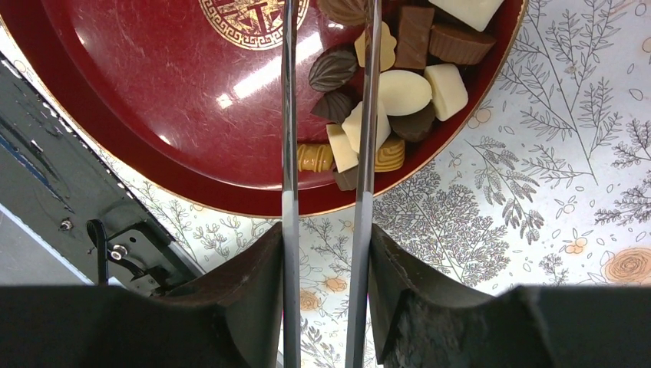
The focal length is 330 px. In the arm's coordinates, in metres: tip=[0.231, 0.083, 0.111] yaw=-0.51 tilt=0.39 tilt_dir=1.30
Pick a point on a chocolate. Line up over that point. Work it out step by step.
Chocolate: pixel (404, 92)
Where the gripper would land: (339, 158)
Gap right in the image: about 0.038 m
Gap up in the image: about 0.042 m
Image right, in the arm's axes = (cos(yaw), sin(yaw)) = (cos(-0.51), sin(-0.51)) = (0.873, -0.488)
Image up, in the arm's axes = (-sin(yaw), cos(yaw)) = (0.488, 0.873)
Move = gap right * image right + gap up * image up = 0.038 * (0.873, -0.488) + 0.042 * (0.488, 0.873) = (0.054, 0.018) m
New position = tip + move = (0.231, 0.083) + (0.054, 0.018) = (0.285, 0.101) m
Length of the move = sqrt(0.054^2 + 0.018^2) = 0.057 m
Lined up to begin with (within 0.02 m)? 0.057 >= 0.02, so no
